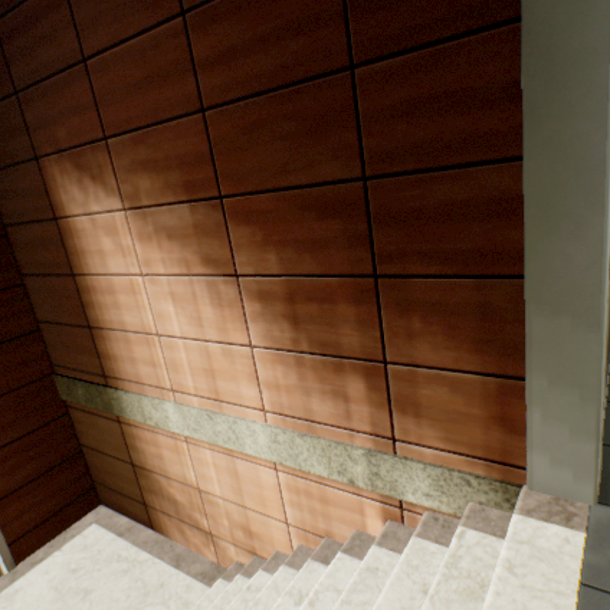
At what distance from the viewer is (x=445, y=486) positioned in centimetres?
257

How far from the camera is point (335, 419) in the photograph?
292cm

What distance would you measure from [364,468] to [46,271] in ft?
11.5

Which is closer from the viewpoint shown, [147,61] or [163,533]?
[147,61]

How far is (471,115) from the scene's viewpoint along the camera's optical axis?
76.0 inches

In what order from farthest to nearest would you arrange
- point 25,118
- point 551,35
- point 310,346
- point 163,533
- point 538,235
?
1. point 163,533
2. point 25,118
3. point 310,346
4. point 538,235
5. point 551,35

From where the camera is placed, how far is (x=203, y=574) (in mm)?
4287

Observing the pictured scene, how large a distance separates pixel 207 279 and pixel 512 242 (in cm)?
198

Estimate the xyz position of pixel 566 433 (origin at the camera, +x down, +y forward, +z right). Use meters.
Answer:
(0.60, 2.09, 1.21)

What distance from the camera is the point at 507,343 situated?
2143 mm

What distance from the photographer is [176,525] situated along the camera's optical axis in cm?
463

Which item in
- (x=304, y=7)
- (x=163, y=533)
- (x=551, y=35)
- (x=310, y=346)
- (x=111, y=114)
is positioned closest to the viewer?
(x=551, y=35)

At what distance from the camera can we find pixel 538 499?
2206mm

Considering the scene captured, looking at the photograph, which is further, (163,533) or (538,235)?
(163,533)

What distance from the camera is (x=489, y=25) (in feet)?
5.88

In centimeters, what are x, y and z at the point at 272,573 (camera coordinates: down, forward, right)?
(208, 354, -25)

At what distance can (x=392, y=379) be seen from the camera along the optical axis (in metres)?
2.58

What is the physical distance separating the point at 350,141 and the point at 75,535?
17.0 ft

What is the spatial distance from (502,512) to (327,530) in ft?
4.55

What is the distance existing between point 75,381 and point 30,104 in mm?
2622

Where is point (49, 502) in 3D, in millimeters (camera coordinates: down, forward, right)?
(2165, 5049, -2781)

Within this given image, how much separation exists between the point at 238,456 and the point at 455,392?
77.9 inches
